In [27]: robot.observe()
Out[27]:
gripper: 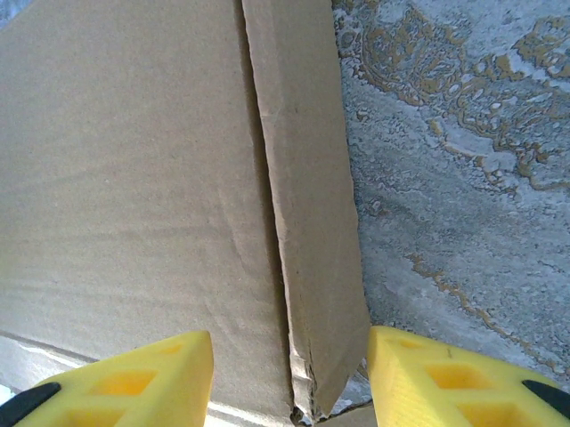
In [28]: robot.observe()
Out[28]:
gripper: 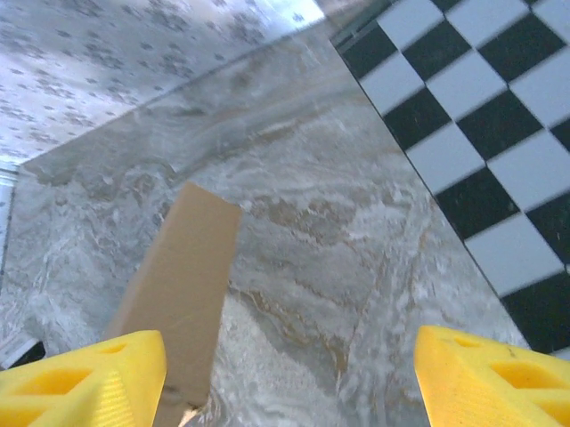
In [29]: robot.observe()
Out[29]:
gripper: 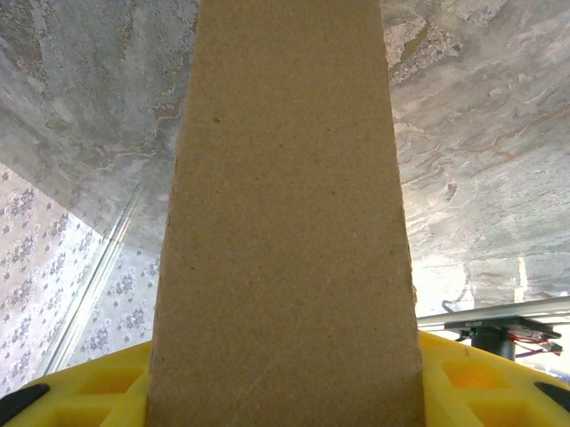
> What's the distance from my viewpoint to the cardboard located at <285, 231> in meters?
0.069 meters
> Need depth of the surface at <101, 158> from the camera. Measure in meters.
0.366 meters
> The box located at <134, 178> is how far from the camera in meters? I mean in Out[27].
0.141 meters
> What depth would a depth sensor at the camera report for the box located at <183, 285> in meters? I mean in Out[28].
0.206 meters
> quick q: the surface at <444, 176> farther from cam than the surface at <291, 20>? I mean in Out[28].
No
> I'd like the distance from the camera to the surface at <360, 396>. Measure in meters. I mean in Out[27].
0.147 meters
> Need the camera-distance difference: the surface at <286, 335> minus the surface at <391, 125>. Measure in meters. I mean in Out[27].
-0.023 meters
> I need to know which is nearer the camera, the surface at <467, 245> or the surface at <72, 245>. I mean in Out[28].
The surface at <467, 245>
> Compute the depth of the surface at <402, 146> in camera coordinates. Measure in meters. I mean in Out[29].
0.207 meters
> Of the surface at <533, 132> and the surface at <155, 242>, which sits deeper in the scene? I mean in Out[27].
The surface at <155, 242>
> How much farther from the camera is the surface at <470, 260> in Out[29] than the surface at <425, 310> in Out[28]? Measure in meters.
0.059 meters
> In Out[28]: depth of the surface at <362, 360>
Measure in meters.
0.296 meters
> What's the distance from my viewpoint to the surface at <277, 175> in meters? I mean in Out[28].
0.378 meters
